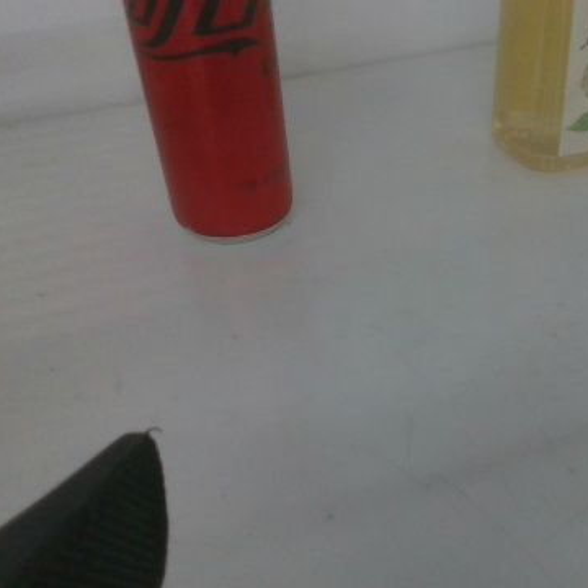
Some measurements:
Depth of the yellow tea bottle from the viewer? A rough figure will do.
33 cm
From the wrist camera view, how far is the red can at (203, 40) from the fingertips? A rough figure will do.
20 cm
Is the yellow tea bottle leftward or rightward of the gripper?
Right
